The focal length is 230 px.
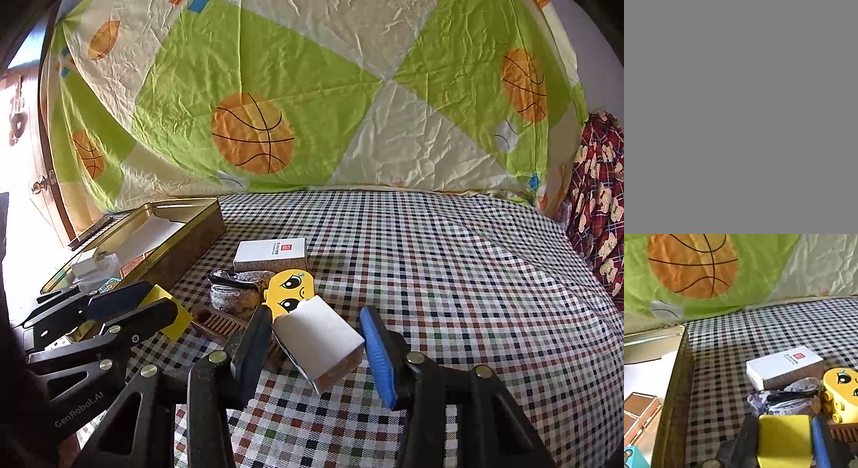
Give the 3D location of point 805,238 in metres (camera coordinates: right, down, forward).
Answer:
(0.113, -0.215, 0.386)

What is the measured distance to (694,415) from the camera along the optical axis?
0.225m

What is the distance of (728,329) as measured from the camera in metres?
0.393

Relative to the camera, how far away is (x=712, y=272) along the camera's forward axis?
0.382 meters

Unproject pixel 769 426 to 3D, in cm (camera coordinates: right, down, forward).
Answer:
(1.4, 3.9, 11.5)

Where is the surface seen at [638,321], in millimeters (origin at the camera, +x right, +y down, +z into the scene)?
(-204, -59, 416)

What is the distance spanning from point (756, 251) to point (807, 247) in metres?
0.103

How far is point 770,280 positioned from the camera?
0.414 metres

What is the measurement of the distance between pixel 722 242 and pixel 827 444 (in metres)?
0.362

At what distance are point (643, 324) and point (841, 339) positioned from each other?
1.184 ft

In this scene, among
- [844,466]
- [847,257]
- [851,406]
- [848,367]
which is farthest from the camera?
[847,257]

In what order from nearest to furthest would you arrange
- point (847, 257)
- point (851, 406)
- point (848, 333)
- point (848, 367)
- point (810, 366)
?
point (851, 406)
point (810, 366)
point (848, 367)
point (848, 333)
point (847, 257)

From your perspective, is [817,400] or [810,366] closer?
[817,400]

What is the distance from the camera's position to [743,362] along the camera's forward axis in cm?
30.0

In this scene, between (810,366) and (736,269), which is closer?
(810,366)

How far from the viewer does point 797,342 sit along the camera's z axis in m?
0.330

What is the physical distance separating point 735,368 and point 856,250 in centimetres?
36.4

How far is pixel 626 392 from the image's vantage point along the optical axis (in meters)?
0.266

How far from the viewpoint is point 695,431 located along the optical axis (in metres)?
0.206

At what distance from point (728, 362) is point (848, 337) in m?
0.186

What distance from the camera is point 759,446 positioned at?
109 mm

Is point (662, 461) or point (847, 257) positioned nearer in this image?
point (662, 461)

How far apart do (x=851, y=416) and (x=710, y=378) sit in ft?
0.555
